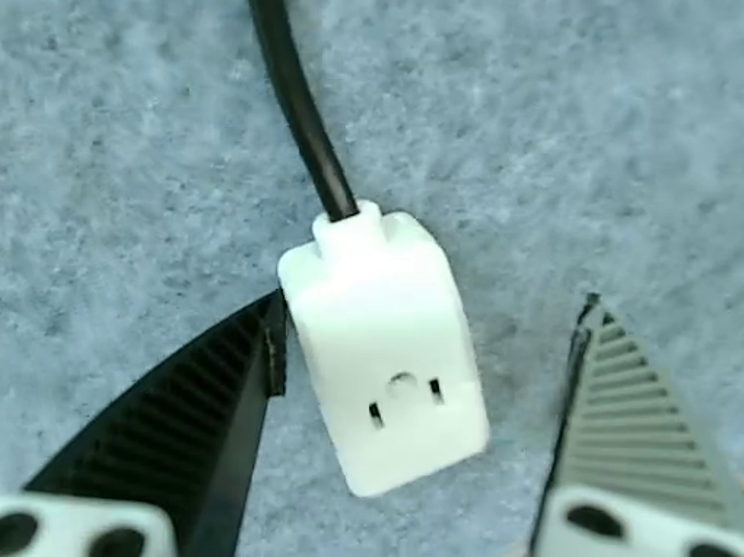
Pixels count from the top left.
1. To grasp the white socket block at (369, 290), what opening width is needed, in centimetres? Digits only.
2.7
